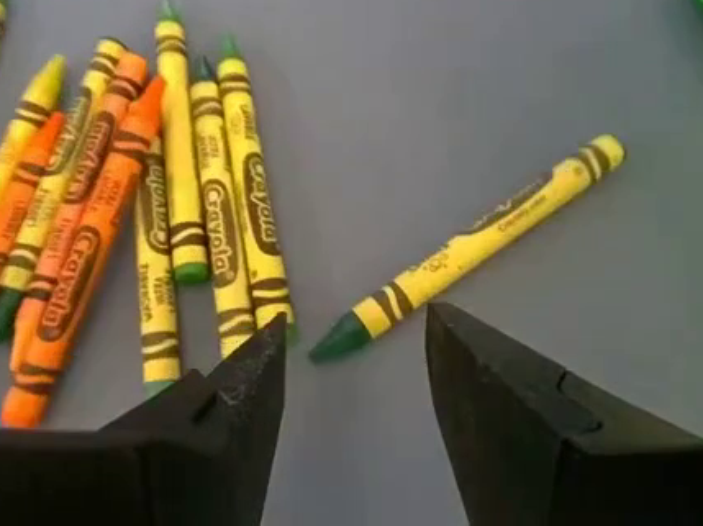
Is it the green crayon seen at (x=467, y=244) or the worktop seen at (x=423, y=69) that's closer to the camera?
The green crayon is closer to the camera.

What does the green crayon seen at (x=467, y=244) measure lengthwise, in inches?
Around 3.7 inches, longest side.

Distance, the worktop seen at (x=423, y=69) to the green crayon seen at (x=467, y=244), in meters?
About 0.056 meters.

